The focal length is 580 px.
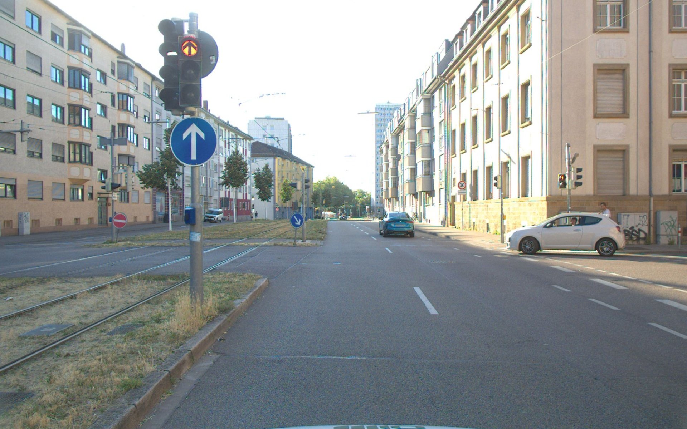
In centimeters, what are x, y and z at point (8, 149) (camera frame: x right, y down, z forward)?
(-2162, -373, 3670)

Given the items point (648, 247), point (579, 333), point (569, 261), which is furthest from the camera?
point (648, 247)

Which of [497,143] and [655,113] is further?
[497,143]

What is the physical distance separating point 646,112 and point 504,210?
866cm

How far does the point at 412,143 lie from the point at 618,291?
52.9 m

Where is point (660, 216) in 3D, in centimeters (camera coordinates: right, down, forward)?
(1337, 22, 2484)

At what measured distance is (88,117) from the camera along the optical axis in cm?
4645

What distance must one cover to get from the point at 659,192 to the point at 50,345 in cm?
2537

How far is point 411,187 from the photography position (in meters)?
63.4

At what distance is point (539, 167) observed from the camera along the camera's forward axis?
26152 millimetres

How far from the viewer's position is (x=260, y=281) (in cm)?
1125

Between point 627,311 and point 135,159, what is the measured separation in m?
56.5

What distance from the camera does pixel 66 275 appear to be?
13184 millimetres

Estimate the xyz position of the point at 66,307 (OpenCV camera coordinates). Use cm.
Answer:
(-433, 141, 885)

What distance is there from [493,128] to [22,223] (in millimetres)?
30424

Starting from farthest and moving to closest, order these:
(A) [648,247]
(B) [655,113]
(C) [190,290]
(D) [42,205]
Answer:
(D) [42,205] > (B) [655,113] > (A) [648,247] > (C) [190,290]

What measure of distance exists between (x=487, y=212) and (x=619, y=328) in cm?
2723

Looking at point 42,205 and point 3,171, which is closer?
point 3,171

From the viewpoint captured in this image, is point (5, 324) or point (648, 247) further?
point (648, 247)

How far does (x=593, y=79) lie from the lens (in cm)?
2521

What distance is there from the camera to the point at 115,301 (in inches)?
375

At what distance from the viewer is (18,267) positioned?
49.2 feet

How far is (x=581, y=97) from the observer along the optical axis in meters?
25.2
